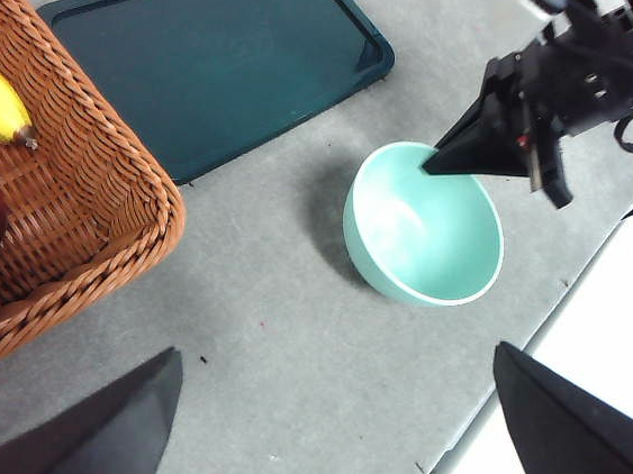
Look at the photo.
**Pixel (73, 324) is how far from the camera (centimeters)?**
30.3 cm

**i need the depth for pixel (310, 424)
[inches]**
12.8 in

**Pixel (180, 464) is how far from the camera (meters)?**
0.293 m

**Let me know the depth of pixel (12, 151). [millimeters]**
320 mm

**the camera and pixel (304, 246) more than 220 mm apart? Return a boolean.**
True

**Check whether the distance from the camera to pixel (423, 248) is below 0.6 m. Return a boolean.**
True

